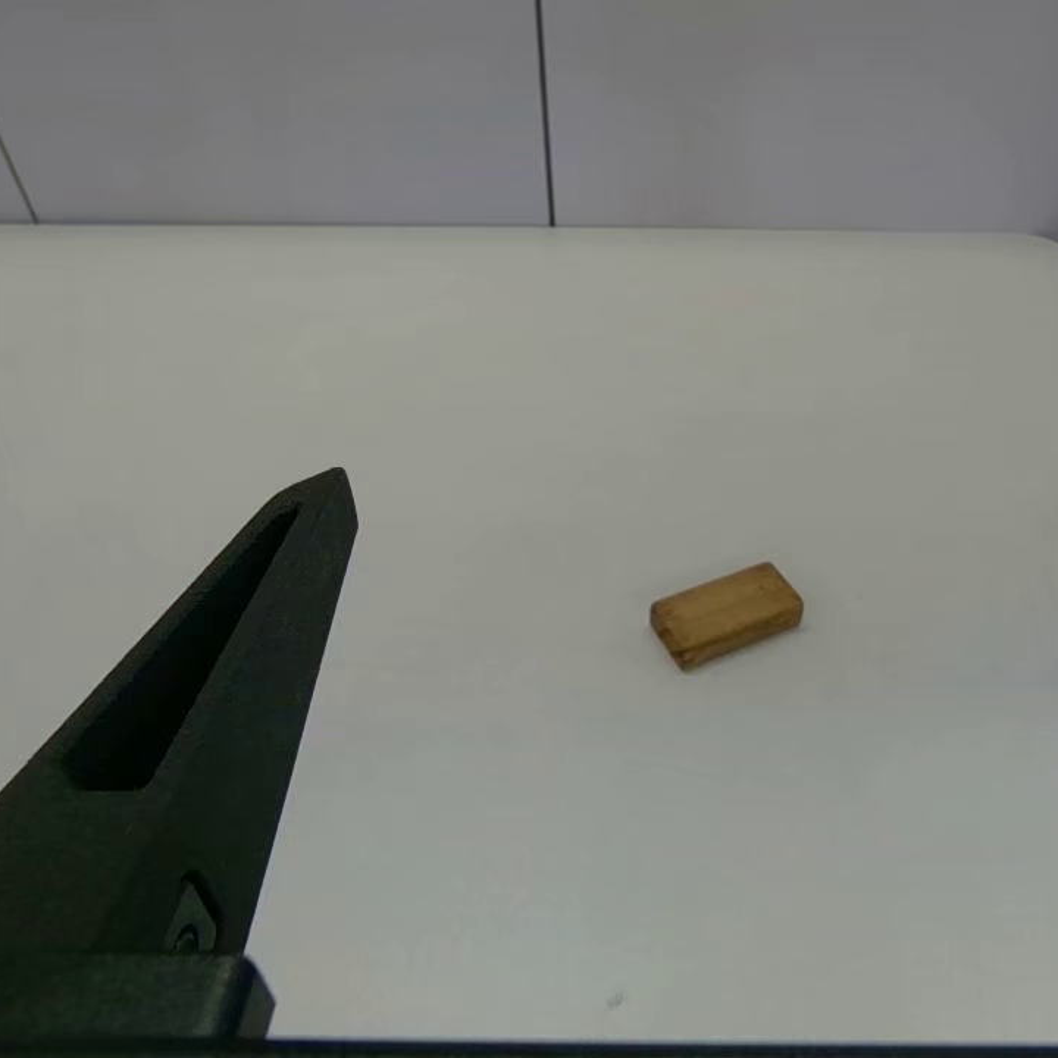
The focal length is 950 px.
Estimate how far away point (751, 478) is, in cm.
49.8
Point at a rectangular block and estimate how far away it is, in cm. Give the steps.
Pixel: (726, 612)
Edge pixels: (660, 641), (792, 587)
Span in pixels = sqrt((792 - 660)^2 + (641 - 587)^2) = 143 px
Physical span ≈ 6.3 cm
Distance = focal length * physical span / span in pixels = 950 * 6.3 / 143 = 41.9 cm
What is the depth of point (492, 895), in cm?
32.4
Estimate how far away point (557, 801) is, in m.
0.353
